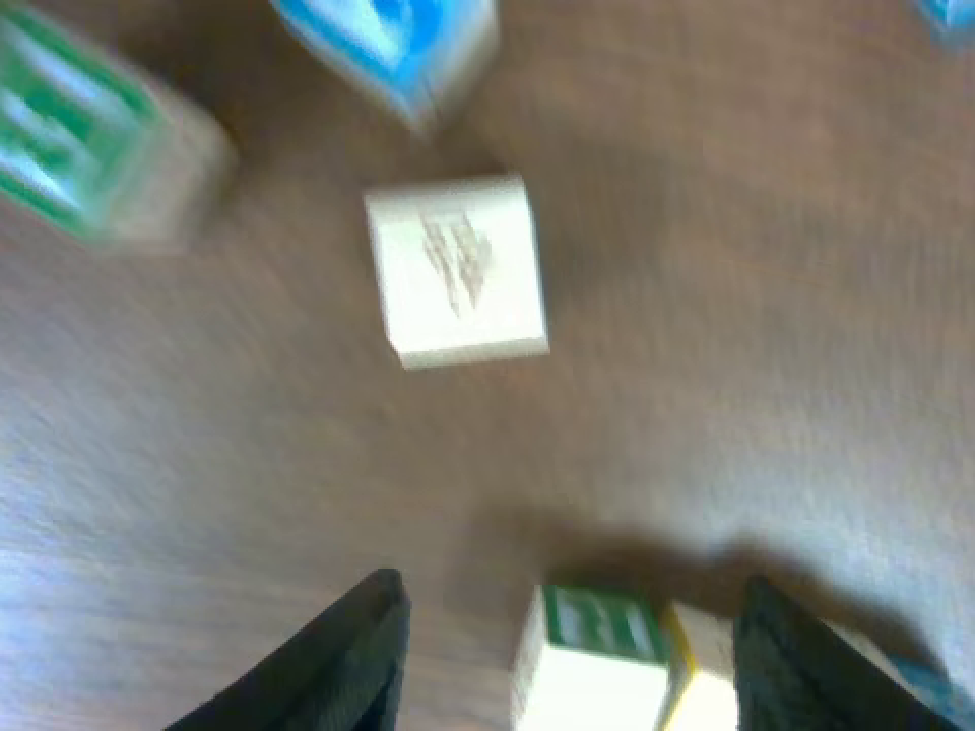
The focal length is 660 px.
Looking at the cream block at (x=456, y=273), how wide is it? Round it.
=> About 0.03 meters
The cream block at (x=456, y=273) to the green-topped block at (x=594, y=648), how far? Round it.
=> About 0.09 meters
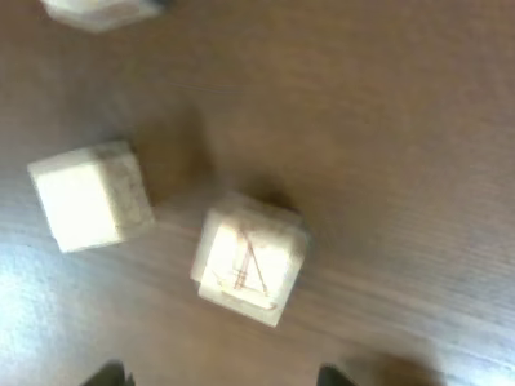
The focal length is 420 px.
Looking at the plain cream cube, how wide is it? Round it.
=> About 0.04 meters
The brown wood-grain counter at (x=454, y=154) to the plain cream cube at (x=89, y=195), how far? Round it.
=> About 0.13 meters
